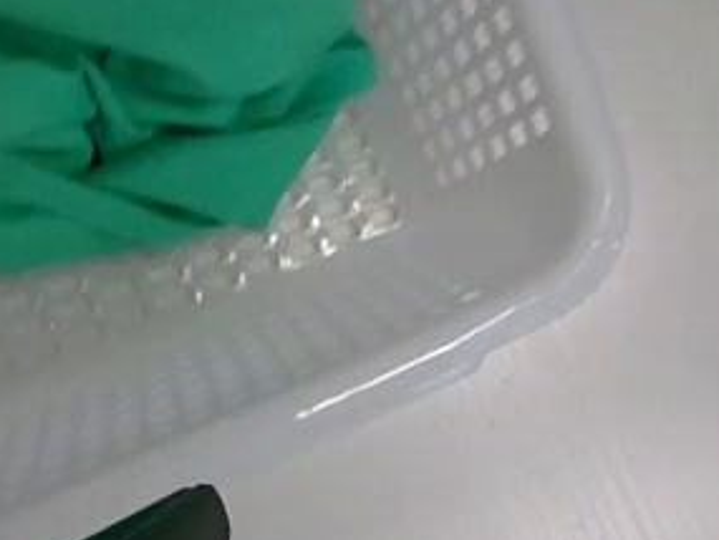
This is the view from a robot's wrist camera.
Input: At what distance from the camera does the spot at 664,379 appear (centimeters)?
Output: 38.5 centimeters
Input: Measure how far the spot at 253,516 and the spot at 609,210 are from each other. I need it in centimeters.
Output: 17.4 centimeters
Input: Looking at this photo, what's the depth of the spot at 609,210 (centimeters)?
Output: 27.9 centimeters
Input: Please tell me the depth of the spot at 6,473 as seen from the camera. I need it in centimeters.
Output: 29.2 centimeters
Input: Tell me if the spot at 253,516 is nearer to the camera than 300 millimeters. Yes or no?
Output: no
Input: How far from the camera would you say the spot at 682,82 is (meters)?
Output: 0.396 meters
